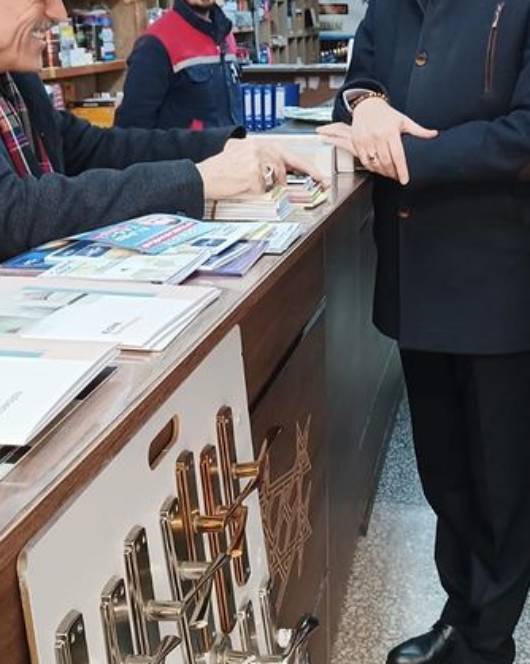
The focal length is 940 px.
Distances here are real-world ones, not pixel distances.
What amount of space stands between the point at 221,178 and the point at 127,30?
3376 millimetres

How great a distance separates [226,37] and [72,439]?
350 centimetres

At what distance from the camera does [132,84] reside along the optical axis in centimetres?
363

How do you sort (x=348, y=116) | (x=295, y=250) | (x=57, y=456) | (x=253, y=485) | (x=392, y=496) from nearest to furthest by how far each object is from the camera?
(x=57, y=456), (x=253, y=485), (x=295, y=250), (x=348, y=116), (x=392, y=496)

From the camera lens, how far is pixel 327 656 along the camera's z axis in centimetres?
219

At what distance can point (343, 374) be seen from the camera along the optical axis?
242 cm

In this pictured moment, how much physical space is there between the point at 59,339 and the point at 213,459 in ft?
0.94

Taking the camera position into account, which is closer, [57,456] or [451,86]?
[57,456]

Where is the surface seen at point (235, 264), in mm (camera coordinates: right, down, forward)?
(-44, -101, 1403)

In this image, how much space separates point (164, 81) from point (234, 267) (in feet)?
8.01

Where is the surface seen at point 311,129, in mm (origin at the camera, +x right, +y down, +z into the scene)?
(167, -721, 3306)

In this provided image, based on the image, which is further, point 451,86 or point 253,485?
point 451,86

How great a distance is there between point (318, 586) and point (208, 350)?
44.3 inches

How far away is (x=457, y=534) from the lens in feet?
6.93

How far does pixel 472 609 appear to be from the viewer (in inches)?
82.5

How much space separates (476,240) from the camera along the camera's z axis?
1.80 meters

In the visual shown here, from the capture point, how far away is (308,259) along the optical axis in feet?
6.20

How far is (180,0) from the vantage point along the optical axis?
12.4 ft

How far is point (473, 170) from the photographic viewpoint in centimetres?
167

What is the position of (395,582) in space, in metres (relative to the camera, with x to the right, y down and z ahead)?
(0.36, 0.68, 2.67)

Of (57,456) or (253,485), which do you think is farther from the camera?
(253,485)

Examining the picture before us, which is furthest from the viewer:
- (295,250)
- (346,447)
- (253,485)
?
(346,447)

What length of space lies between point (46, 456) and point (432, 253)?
1185 mm
